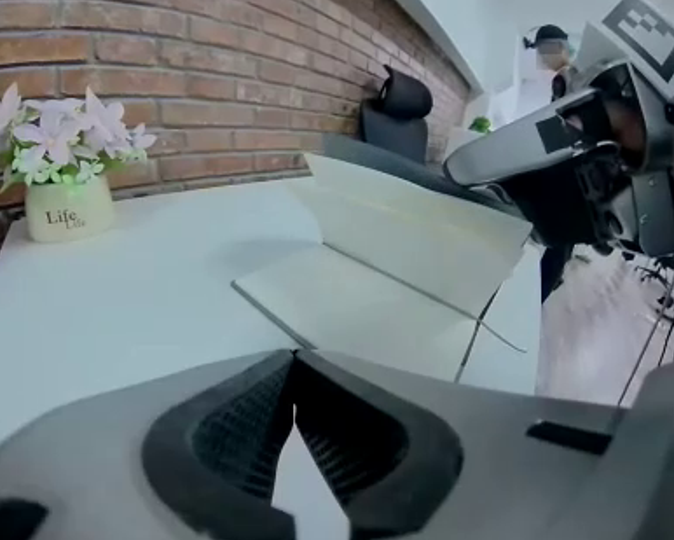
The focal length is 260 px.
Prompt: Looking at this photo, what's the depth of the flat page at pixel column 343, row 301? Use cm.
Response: 26.8 cm

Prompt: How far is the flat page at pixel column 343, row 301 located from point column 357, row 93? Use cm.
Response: 86.7 cm

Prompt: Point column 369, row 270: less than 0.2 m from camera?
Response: no

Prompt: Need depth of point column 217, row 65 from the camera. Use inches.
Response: 16.3 in

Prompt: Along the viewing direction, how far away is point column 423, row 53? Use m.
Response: 1.091 m

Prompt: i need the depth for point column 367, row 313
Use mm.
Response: 259 mm

